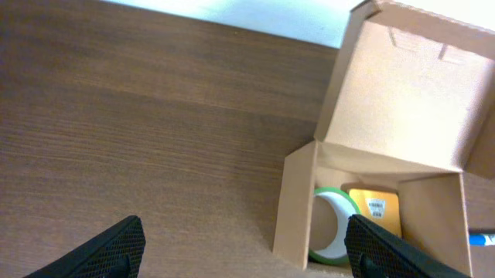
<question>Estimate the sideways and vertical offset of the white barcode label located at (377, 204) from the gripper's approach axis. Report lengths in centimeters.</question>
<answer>18.5 centimeters right, 16.9 centimeters down</answer>
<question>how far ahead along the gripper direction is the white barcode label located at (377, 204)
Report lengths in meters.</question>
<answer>0.211 meters</answer>
